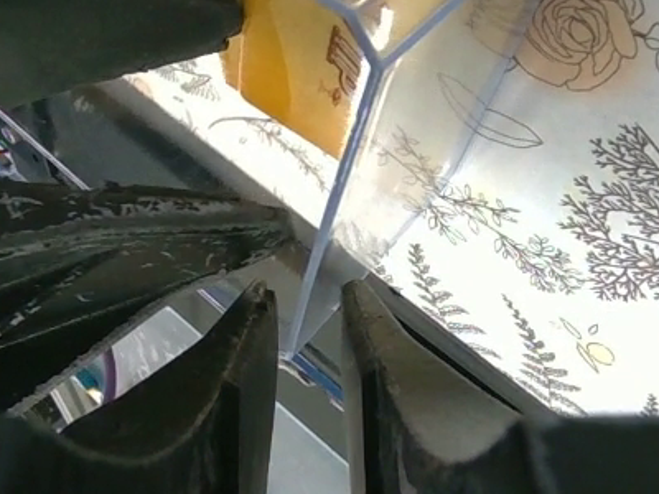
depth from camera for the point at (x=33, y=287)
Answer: around 4.6 in
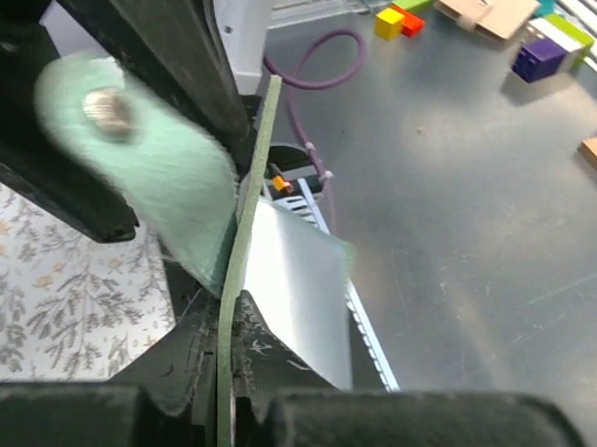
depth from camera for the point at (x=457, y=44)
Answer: around 26.3 in
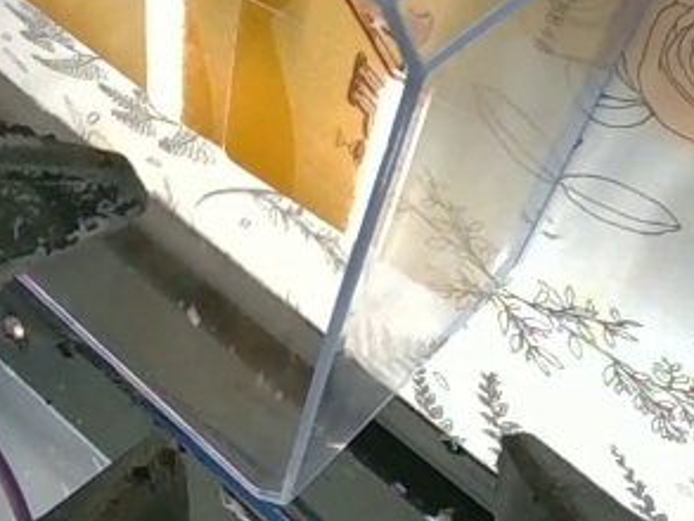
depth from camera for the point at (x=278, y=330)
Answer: around 10.1 in
